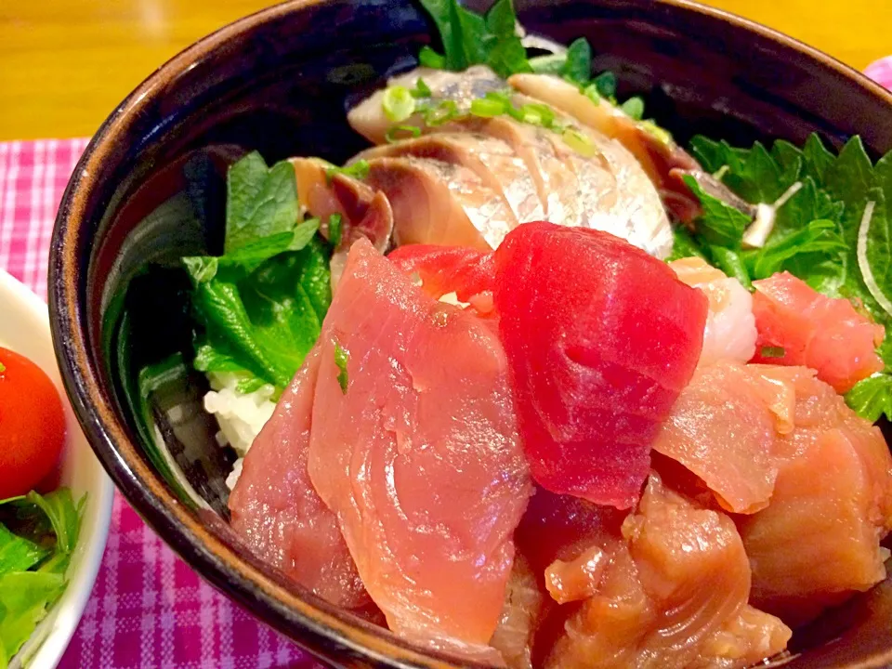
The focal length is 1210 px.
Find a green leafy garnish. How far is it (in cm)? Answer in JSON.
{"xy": [261, 285], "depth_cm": 23.6}
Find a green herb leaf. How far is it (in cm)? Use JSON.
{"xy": [258, 201], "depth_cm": 23.5}
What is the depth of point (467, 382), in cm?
18.7
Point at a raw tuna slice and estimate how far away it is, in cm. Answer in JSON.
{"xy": [417, 455], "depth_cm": 18.6}
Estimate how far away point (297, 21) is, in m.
0.231
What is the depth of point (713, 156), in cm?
26.1
